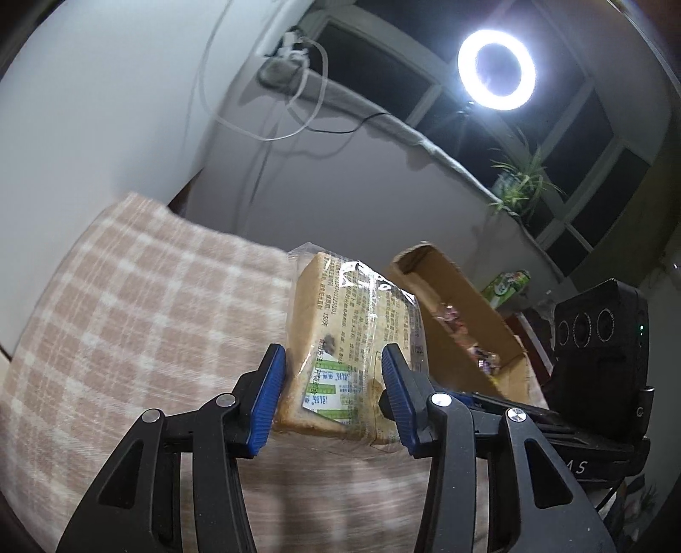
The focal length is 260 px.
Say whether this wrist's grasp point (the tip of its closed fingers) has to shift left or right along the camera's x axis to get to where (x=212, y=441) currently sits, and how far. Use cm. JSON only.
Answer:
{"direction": "left", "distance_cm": 3.5}

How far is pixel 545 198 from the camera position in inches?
57.65

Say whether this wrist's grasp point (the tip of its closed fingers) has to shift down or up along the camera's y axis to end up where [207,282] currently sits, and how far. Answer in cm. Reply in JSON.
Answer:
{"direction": "up", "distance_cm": 3.5}

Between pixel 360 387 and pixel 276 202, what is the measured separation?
24.95 inches

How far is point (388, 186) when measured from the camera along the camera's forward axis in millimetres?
657

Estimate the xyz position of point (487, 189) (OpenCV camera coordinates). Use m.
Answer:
(0.517, -0.320, 0.740)

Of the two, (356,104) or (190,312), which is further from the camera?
(356,104)

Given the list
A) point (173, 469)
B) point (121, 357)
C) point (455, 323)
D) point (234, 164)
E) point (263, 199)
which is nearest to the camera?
point (173, 469)

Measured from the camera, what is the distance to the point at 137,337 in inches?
5.88

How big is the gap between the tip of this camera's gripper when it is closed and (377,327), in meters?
0.029

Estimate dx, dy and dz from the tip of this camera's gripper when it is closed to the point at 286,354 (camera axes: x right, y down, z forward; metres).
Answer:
(-0.023, -0.001, -0.011)

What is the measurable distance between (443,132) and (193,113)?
24.90 inches

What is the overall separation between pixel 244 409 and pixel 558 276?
145.9 cm

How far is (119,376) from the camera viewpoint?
0.124 meters

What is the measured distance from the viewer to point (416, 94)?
1070 mm

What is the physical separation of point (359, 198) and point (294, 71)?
376 mm

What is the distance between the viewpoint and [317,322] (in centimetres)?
12.9

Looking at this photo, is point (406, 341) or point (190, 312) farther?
point (190, 312)

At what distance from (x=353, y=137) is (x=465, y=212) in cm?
41.6

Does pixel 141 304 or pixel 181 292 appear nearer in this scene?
pixel 141 304

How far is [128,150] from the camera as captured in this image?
0.193m

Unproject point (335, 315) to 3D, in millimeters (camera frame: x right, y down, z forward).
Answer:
(0, 17, 136)

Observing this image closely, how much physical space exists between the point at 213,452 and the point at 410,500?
20.4cm

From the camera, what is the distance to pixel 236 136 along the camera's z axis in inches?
20.87

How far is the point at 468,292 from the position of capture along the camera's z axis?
0.387 metres

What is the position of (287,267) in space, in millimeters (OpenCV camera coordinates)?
(-53, -17, 282)

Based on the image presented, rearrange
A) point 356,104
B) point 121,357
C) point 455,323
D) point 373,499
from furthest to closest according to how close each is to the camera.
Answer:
point 356,104, point 455,323, point 373,499, point 121,357
